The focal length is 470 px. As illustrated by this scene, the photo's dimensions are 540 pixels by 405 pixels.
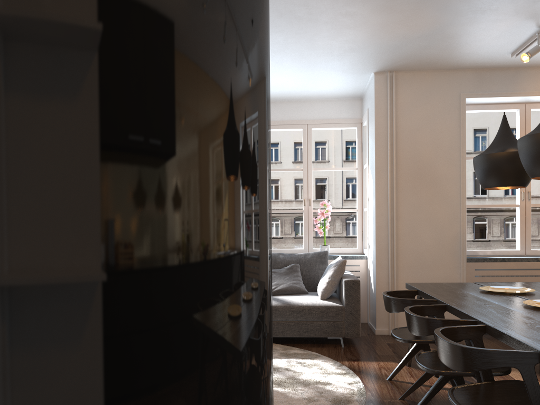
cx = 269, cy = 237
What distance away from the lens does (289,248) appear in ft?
198

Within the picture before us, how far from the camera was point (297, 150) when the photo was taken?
6032 cm

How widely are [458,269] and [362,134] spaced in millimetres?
2059

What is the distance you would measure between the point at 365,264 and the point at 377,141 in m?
1.51

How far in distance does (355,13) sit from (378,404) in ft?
9.37

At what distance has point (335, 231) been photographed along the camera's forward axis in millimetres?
58606

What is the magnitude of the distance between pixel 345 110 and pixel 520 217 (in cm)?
240

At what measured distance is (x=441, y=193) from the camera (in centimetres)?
492

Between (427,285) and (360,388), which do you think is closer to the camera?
(360,388)

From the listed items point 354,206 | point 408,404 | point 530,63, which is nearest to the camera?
point 408,404

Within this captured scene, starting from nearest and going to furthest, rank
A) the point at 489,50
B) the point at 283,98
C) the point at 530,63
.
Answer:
the point at 489,50 → the point at 530,63 → the point at 283,98

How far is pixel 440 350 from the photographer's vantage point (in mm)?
2003

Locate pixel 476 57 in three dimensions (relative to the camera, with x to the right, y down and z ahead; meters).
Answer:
(2.01, -1.75, 4.53)

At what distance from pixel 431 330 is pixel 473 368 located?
0.61m

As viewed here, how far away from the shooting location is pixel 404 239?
495 cm

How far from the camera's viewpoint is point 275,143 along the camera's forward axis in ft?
200

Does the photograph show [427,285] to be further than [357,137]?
No

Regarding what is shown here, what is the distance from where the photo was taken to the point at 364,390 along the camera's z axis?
3.25 m

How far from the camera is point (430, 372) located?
245 cm

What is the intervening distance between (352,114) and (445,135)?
4.50 ft

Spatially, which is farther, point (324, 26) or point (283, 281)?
point (283, 281)

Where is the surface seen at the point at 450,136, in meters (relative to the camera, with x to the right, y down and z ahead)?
(1.89, -1.07, 4.91)

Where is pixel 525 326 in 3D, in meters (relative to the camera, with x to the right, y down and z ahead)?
(1.17, 0.41, 2.14)
